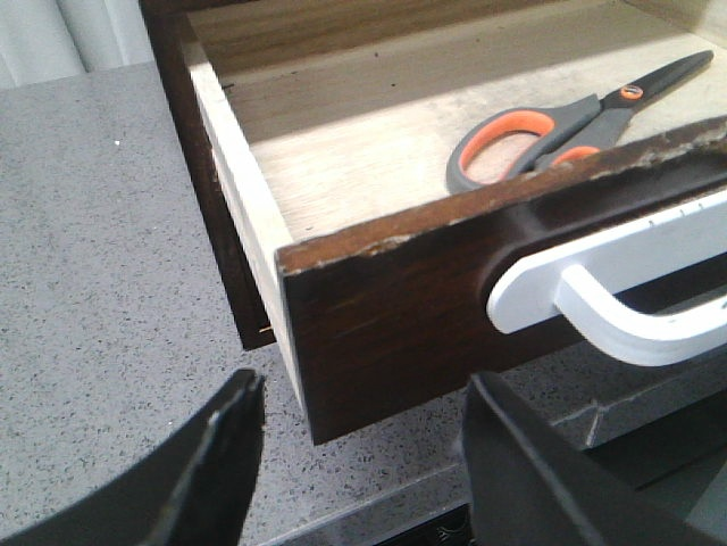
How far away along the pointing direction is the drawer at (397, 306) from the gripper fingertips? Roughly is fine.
31 mm
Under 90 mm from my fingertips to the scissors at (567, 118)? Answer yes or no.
no
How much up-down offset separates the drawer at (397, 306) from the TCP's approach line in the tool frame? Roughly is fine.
up: 8 mm
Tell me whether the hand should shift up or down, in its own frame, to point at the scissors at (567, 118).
up
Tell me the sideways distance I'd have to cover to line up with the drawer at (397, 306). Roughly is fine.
right: 9 mm
